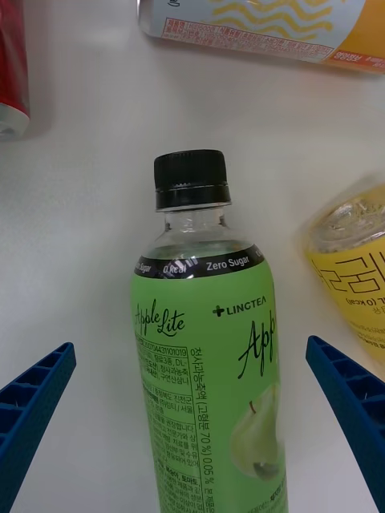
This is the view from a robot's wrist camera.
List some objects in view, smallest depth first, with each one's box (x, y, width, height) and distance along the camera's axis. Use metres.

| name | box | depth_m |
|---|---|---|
| green plastic bottle | [132, 150, 156, 363] | 0.111 |
| yellow plastic bottle | [305, 184, 80, 179] | 0.138 |

